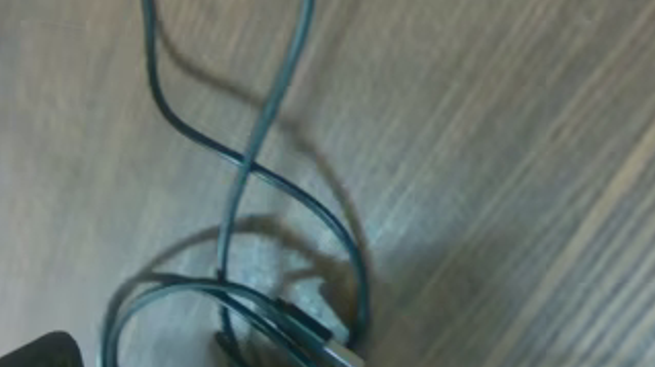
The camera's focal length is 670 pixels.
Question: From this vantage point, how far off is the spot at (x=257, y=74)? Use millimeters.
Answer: 213

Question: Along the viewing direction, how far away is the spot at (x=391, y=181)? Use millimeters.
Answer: 194

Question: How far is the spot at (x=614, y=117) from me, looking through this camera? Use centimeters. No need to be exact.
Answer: 15

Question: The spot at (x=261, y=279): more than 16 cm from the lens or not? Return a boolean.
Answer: True

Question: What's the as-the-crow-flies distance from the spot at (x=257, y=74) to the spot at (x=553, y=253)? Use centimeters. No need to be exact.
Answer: 11

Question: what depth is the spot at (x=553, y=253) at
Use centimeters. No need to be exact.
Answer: 17

